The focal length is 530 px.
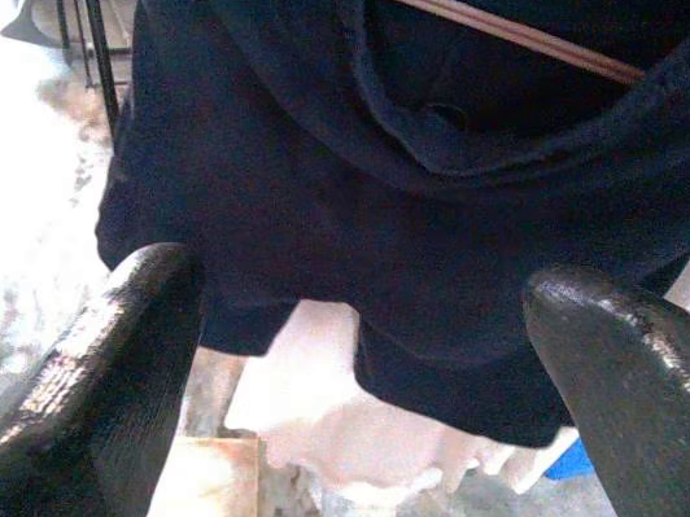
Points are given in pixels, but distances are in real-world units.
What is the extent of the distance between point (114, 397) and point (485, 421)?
1.569 feet

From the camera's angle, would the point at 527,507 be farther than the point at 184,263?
Yes

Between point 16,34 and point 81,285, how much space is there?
0.725 metres

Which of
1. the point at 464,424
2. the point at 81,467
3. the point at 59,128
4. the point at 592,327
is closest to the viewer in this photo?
the point at 81,467

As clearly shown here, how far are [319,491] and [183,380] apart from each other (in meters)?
0.751

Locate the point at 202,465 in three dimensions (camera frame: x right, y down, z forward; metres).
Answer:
(-0.204, 0.300, 0.760)

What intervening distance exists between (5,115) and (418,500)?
44.01 inches

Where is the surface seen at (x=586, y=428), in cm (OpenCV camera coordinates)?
(3.9, 2.7, 8.4)

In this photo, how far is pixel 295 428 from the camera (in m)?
0.689

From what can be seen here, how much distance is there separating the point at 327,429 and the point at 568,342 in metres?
0.614

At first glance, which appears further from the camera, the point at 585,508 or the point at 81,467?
the point at 585,508

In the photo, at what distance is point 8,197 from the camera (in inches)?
38.39

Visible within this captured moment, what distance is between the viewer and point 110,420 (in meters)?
0.062

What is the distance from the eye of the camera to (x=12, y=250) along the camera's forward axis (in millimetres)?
907

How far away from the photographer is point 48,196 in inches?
39.25

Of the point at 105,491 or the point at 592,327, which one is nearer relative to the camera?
the point at 105,491

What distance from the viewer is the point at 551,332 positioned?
0.314 ft

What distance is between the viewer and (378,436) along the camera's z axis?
2.179 feet

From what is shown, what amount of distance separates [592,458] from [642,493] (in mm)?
12

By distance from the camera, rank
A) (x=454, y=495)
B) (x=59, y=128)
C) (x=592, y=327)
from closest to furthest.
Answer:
(x=592, y=327), (x=454, y=495), (x=59, y=128)

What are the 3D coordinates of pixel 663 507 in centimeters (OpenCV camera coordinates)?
(4.0, 3.2, 6.7)

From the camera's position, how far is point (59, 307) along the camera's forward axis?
861 mm

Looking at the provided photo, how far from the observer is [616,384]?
7.7 centimetres
